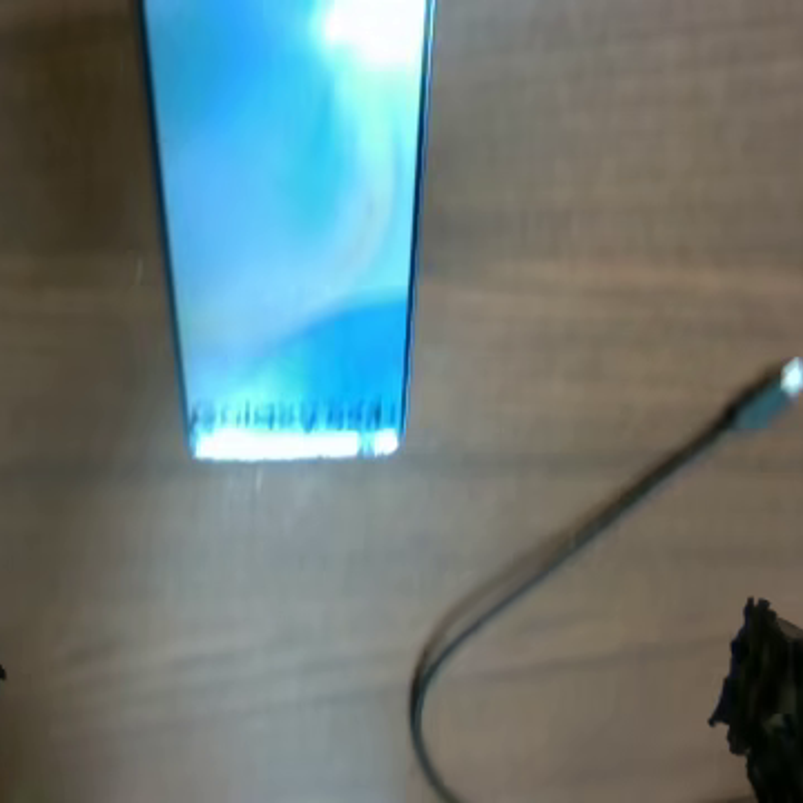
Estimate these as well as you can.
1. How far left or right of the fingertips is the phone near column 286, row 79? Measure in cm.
Estimate: 1.3cm to the left.
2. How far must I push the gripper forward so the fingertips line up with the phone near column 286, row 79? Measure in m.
Approximately 0.138m.
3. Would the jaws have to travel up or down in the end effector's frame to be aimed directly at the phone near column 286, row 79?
You'd move up.
